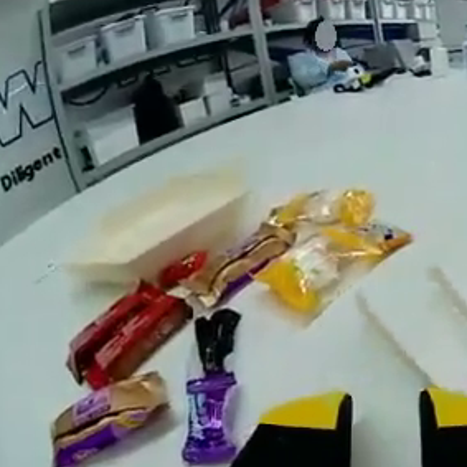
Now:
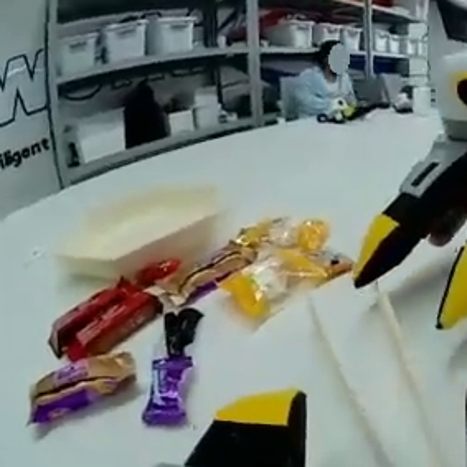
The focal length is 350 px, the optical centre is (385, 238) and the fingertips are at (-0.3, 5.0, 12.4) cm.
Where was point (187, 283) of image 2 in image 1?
[217, 279]
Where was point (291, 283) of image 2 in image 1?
[342, 265]
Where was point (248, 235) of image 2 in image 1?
[281, 215]
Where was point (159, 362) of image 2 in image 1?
[194, 383]
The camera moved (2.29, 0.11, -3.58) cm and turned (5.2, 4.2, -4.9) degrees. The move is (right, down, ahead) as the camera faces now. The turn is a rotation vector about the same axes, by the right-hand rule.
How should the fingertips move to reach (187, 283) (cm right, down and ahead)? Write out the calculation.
Same point in image 1: (217, 279)
Lens distortion: too large to triangulate
Estimated depth ~ 23.1 cm
Right of the camera ~ -14.9 cm
Down from the camera ~ 3.3 cm
Offset = (right, down, depth) - fingertips = (-14.9, 3.3, 23.1) - (-0.3, 5.0, 12.4) = (-14.6, -1.7, 10.7) cm
Between the fingers? no
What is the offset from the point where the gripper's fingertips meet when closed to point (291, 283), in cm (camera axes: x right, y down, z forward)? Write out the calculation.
Same point in image 1: (342, 265)
Lens distortion: too large to triangulate
Estimated depth ~ 24.8 cm
Right of the camera ~ -6.9 cm
Down from the camera ~ 3.2 cm
Offset = (right, down, depth) - fingertips = (-6.9, 3.2, 24.8) - (-0.3, 5.0, 12.4) = (-6.6, -1.8, 12.4) cm
Between the fingers? no
